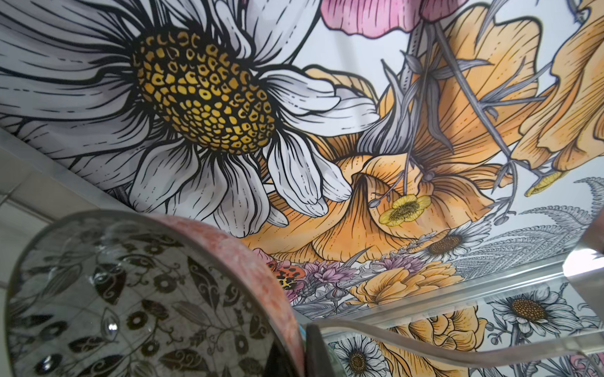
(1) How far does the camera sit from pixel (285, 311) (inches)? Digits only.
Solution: 3.1
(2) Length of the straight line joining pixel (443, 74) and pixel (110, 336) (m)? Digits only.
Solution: 0.270
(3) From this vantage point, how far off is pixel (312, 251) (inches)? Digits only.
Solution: 13.9
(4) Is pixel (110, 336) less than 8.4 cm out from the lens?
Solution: Nope
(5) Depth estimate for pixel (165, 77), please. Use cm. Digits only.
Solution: 16.7
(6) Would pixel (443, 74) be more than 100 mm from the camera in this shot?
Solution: Yep
